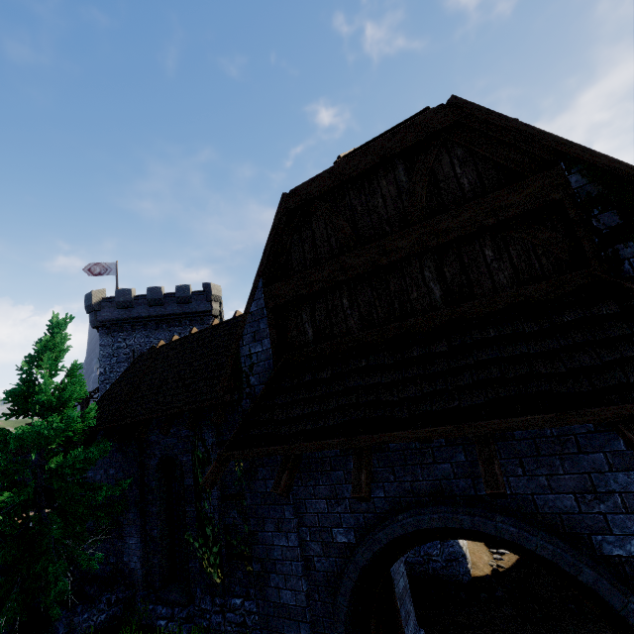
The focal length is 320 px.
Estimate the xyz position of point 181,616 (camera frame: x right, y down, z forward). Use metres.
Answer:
(-3.92, 8.69, 9.19)

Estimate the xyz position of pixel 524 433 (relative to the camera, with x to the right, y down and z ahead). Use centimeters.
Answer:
(230, 129, 351)

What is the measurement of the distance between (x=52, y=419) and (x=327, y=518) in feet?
28.9

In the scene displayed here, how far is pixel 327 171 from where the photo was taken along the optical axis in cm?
533

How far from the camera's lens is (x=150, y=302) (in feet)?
96.8

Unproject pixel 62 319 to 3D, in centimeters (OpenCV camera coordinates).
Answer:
(-889, 9, 1109)

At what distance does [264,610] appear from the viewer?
477 cm

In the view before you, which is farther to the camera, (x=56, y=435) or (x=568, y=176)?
(x=56, y=435)

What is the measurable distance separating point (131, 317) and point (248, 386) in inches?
1116

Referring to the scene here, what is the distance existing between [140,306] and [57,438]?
2230 centimetres

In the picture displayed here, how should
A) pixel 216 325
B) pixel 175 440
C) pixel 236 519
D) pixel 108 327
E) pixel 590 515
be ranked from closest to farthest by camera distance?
1. pixel 590 515
2. pixel 236 519
3. pixel 175 440
4. pixel 216 325
5. pixel 108 327

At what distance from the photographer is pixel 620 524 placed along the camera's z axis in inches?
119

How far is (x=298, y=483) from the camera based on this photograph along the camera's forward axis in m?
4.83

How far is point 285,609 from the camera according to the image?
460cm

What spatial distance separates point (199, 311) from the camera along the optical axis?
30.7 metres

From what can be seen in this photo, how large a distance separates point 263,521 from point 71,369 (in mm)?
9342

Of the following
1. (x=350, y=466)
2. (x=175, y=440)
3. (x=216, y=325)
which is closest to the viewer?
(x=350, y=466)

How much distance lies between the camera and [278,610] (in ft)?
15.3

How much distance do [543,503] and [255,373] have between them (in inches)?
165

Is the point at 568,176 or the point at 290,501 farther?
the point at 290,501

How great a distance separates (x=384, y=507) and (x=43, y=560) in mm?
9698

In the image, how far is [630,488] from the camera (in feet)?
9.95
